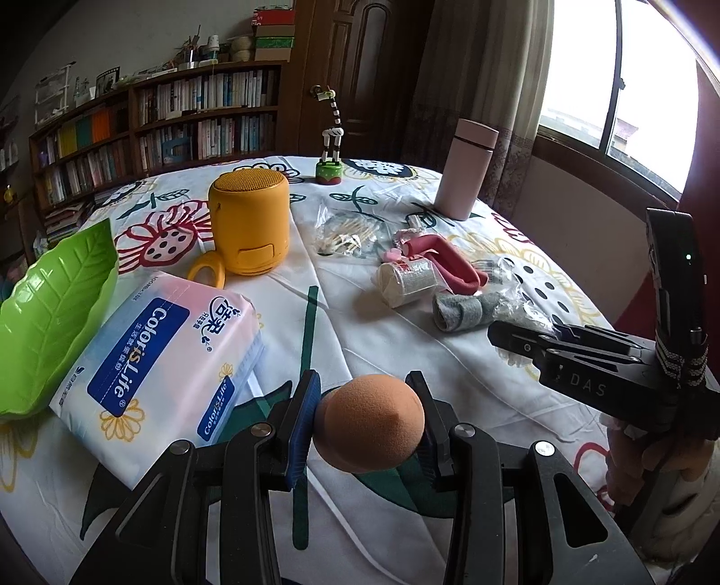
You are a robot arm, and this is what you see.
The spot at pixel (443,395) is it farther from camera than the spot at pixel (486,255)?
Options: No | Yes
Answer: No
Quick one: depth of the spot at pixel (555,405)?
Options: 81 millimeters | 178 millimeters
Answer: 178 millimeters
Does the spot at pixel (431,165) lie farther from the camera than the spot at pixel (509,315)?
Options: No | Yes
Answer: Yes
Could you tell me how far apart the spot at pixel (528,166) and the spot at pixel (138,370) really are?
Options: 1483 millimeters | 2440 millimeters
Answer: 1483 millimeters
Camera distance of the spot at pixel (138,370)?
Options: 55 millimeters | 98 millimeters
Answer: 98 millimeters
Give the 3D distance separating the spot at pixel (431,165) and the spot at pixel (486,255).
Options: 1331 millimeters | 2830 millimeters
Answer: 1331 millimeters
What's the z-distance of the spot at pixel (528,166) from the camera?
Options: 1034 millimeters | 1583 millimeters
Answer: 1034 millimeters
